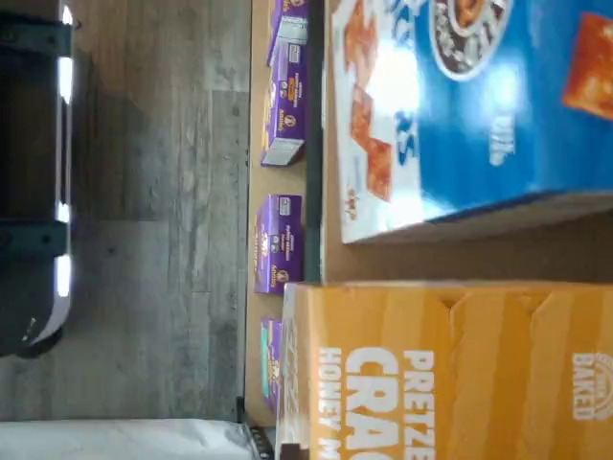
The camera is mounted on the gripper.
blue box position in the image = [459, 104]
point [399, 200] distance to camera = 24.8 cm
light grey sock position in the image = not in this picture
